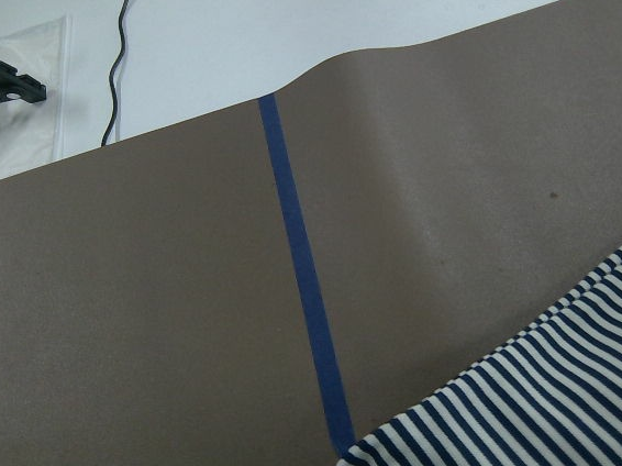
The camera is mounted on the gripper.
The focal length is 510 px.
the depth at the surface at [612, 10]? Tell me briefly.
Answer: Maybe 27.5 cm.
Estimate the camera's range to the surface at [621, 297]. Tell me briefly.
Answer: Approximately 20.4 cm.
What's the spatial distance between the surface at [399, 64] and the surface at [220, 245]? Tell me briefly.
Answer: 14.3 cm or so.
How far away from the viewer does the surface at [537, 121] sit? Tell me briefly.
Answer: That's 25.4 cm.
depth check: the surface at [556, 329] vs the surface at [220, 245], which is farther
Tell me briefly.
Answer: Looks like the surface at [220, 245].
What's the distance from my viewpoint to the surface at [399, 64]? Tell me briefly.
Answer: The surface at [399, 64] sits about 29.0 cm away.
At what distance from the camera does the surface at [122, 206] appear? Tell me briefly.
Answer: The depth is 29.0 cm.
